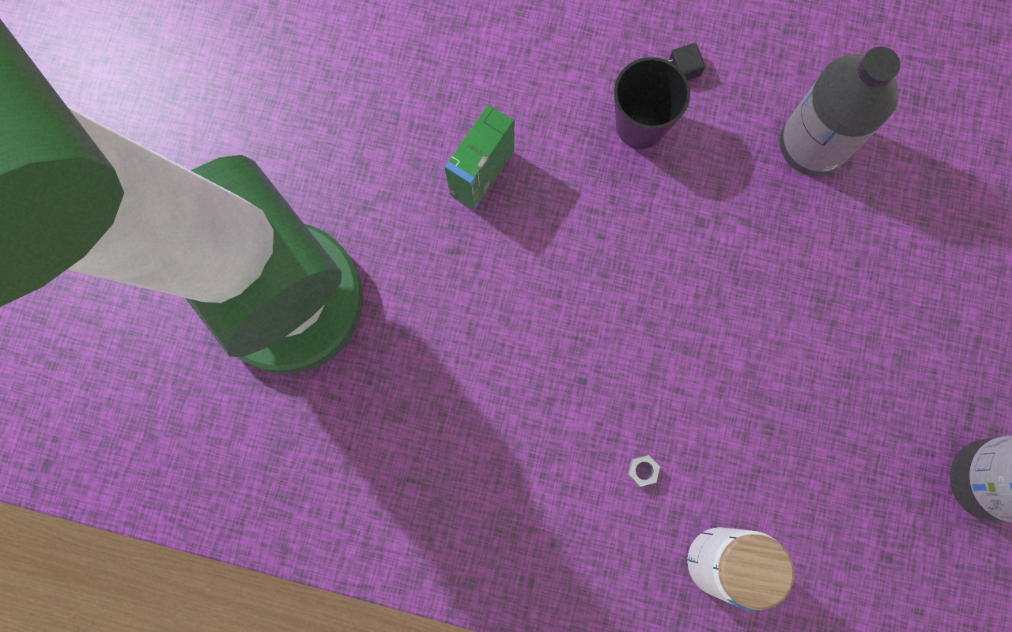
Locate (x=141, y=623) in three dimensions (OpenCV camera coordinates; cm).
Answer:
(-65.1, 54.9, 175.6)

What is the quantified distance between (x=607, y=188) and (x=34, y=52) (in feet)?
1.950

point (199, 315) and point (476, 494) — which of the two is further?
point (476, 494)

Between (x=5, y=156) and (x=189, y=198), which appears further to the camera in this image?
(x=189, y=198)

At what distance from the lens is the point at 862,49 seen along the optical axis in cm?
99.4

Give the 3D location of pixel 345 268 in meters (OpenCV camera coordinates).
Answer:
(-0.149, -0.044, 0.917)

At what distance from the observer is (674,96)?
3.063 feet

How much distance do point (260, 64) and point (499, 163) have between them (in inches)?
10.59

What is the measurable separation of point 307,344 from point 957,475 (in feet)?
1.987

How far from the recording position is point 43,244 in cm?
44.6

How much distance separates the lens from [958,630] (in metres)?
0.888

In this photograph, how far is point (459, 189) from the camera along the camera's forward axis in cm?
92.6

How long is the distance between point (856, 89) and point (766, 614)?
0.468m

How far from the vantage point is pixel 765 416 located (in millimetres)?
925

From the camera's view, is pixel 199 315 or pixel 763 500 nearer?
pixel 199 315

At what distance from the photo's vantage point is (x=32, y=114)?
1.334 feet

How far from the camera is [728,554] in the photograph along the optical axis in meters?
0.765

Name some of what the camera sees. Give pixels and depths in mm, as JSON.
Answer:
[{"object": "box", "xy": [481, 156], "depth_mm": 887}, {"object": "charger", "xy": [689, 61], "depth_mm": 967}]
